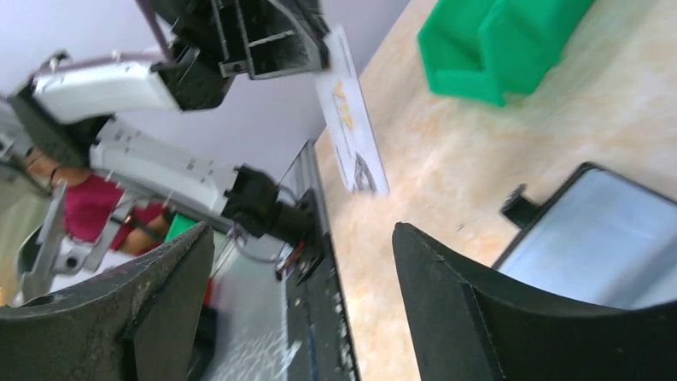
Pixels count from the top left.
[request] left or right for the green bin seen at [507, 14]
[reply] The green bin seen at [507, 14]? right.
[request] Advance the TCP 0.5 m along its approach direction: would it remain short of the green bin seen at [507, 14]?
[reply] No
